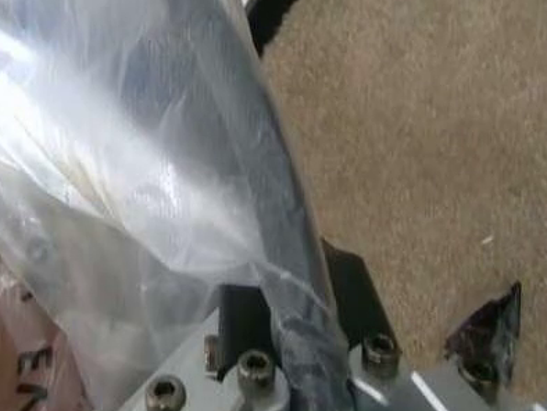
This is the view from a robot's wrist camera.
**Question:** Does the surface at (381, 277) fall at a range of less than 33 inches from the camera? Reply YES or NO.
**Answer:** YES

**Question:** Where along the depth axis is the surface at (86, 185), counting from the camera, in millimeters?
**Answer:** 116

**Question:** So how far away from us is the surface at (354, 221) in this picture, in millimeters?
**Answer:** 421

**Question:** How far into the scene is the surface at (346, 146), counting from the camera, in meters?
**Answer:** 0.447

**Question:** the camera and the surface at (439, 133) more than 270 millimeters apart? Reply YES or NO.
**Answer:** YES

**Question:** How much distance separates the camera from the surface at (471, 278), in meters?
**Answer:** 0.355

